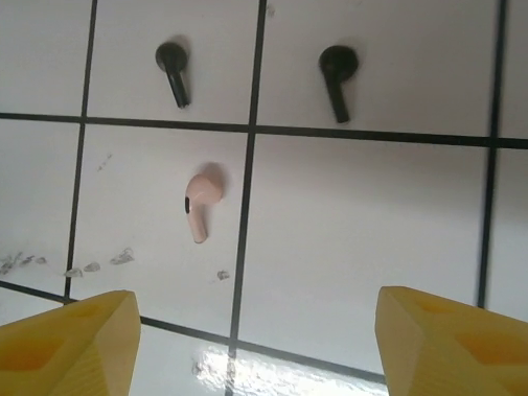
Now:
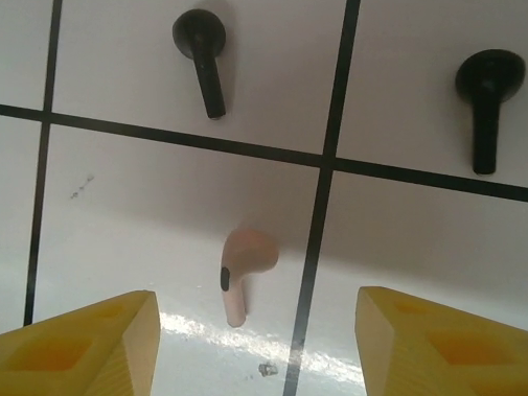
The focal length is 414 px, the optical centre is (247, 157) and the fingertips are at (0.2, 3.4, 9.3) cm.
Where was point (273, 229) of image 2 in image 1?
[221, 175]
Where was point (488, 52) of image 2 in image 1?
[331, 48]
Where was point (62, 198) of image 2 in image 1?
[92, 171]
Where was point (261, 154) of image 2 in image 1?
[212, 128]
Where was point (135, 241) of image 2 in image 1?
[137, 195]
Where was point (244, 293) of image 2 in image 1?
[203, 218]
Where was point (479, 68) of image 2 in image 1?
[324, 58]
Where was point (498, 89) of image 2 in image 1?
[336, 69]
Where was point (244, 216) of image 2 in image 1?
[203, 168]
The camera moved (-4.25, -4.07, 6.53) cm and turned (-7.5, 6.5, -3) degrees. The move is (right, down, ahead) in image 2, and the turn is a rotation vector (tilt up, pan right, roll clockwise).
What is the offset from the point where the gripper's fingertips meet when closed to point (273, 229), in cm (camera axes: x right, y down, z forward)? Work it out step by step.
Match in image 1: (221, 175)
Lens distortion: small
Without the rotation = (221, 175) rotated by (7.5, -6.5, 3) degrees = (174, 118)
Parallax in y = 118 - 229 = -111 px
Pixels from centre = 118 - 157 = -39 px
Depth = (focal length * move down - pixels from centre * move ahead) / parallax = (414 * (-4.07) - (-39) * 6.53) / (-111) = (-1684.98 - (-254.67)) / (-111) = -1430.31 / (-111) = 12.9 cm
Right of the camera = (x - centre x) * depth / focal length = (273 - 247) * 12.9 / 414 = 0.8 cm
Down from the camera = (y - centre y) * depth / focal length = (229 - 157) * 12.9 / 414 = 2.2 cm
From the fingertips = (right, down, depth) - fingertips = (0.8, 2.2, 12.9) - (0.2, 3.4, 9.3) = (0.6, -1.2, 3.6) cm
Between the fingers? no
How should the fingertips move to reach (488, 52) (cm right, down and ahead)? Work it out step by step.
Match in image 1: (331, 48)
Lens distortion: small
Without the rotation = (331, 48) rotated by (7.5, -6.5, 3) degrees = (293, -6)
Parallax in x = 293 - 488 = -195 px
Pixels from centre = 293 - 247 = 46 px
Depth = (focal length * move right - pixels from centre * move ahead) / parallax = (414 * (-4.25) - 46 * 6.53) / (-195) = (-1759.5 - 300.38) / (-195) = -2059.88 / (-195) = 10.6 cm
Right of the camera = (x - centre x) * depth / focal length = (488 - 247) * 10.6 / 414 = 6.2 cm
Down from the camera = (y - centre y) * depth / focal length = (52 - 157) * 10.6 / 414 = -2.7 cm
From the fingertips = (right, down, depth) - fingertips = (6.2, -2.7, 10.6) - (0.2, 3.4, 9.3) = (6.0, -6.1, 1.3) cm
Between the fingers? no
